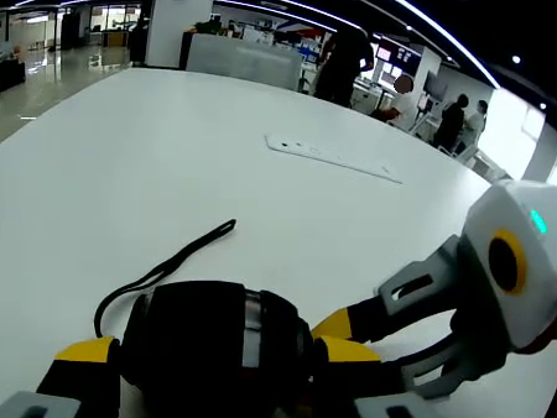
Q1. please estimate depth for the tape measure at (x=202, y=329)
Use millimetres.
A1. That's 84 mm.

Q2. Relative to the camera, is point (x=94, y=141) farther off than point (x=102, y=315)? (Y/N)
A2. Y

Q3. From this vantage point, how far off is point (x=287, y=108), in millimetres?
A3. It's about 698 mm away.

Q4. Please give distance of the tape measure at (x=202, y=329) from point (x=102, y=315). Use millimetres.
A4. Best guess: 109 mm.

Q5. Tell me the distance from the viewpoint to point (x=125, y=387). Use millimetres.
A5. I'd estimate 112 mm.

